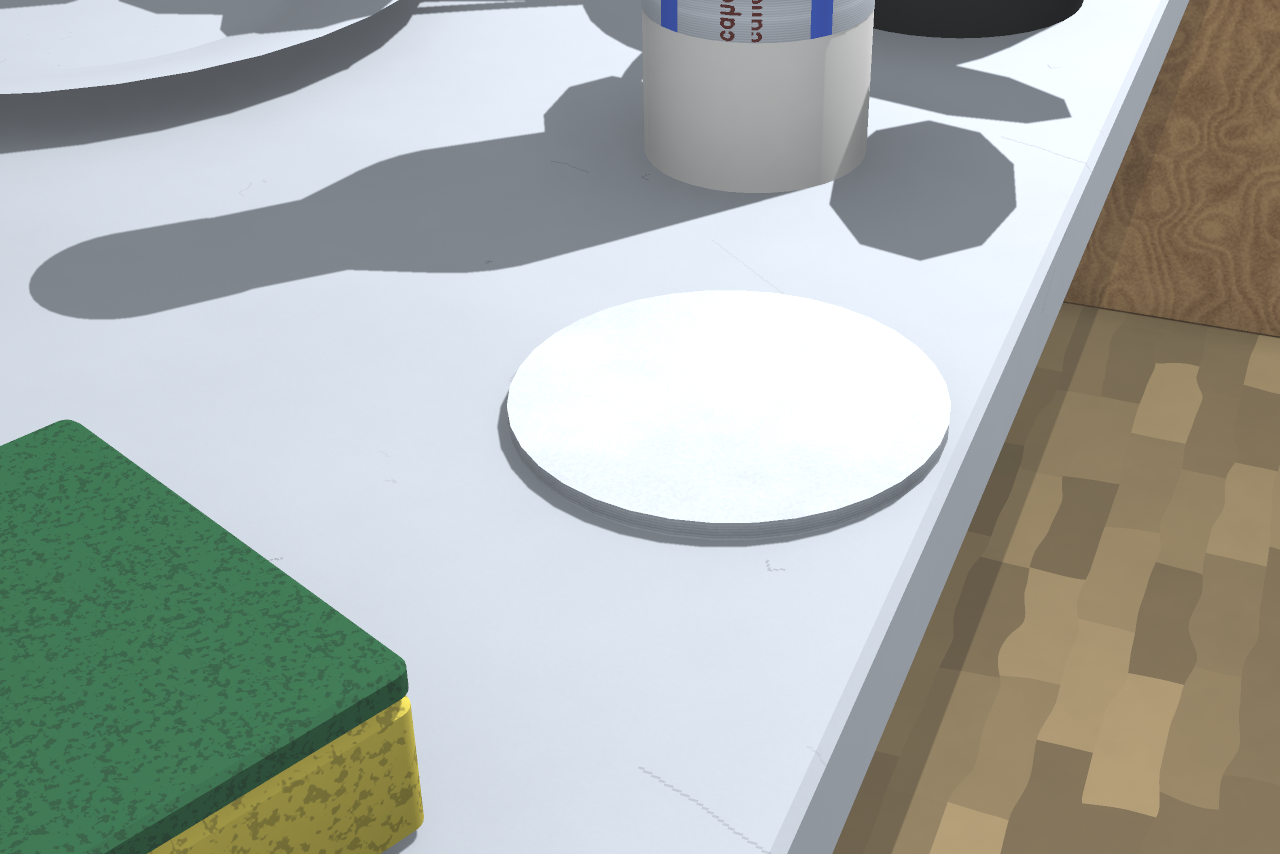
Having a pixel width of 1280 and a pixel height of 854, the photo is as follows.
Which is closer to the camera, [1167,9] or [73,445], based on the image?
[73,445]

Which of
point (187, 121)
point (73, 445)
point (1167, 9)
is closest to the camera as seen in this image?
point (73, 445)

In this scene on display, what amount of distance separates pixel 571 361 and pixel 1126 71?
232 mm

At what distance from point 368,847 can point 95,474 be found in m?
0.080

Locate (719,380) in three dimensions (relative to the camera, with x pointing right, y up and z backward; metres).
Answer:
(0.016, 0.010, -0.362)

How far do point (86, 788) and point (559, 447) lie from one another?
0.137 m

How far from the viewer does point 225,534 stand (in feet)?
0.889

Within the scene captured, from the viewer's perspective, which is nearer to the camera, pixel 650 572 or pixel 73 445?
pixel 73 445

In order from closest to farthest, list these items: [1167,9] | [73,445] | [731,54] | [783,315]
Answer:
1. [73,445]
2. [783,315]
3. [731,54]
4. [1167,9]

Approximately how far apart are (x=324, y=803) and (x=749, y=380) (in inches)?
5.92

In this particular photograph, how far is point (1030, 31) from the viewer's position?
0.544 m

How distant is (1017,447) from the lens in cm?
161.6

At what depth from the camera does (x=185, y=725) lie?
234mm

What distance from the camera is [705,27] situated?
16.85 inches

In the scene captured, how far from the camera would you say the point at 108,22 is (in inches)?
21.84

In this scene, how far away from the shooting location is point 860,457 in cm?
33.7

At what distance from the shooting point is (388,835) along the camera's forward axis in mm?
255

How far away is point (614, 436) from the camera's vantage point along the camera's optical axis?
0.345 m

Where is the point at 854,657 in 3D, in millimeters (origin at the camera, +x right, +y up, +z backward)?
(36, -39, -293)

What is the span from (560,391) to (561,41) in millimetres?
216

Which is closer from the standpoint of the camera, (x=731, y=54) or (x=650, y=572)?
(x=650, y=572)

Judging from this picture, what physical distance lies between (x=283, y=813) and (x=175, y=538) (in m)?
0.054

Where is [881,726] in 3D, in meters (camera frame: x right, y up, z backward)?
(0.044, -0.054, -0.316)
